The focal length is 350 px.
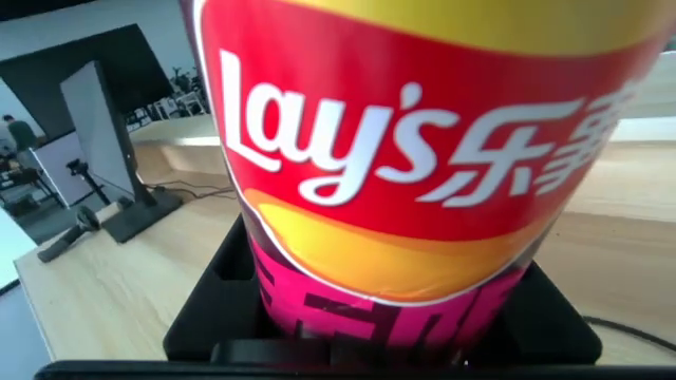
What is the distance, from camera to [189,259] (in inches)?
23.84

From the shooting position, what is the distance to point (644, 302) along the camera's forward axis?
1.033 feet

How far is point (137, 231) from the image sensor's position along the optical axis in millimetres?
768

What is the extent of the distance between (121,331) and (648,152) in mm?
672

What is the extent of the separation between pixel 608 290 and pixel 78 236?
1.04m

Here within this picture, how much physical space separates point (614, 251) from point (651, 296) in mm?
60

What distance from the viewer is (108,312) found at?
20.96 inches

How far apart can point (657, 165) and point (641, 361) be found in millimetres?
192

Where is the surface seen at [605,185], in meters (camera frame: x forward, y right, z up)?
(0.384, 0.299, 0.005)

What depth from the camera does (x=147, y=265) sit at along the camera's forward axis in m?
0.63

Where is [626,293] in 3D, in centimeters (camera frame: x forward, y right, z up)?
(32.5, 27.3, -9.9)

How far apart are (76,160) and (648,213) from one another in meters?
1.63

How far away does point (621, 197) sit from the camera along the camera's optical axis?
380mm

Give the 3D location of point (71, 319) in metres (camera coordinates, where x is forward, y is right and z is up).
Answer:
(0.547, -0.426, -0.208)

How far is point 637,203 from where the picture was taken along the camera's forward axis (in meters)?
0.37

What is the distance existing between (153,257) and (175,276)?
116 mm

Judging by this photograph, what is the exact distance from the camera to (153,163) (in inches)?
44.77

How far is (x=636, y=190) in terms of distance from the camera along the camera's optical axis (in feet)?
1.21
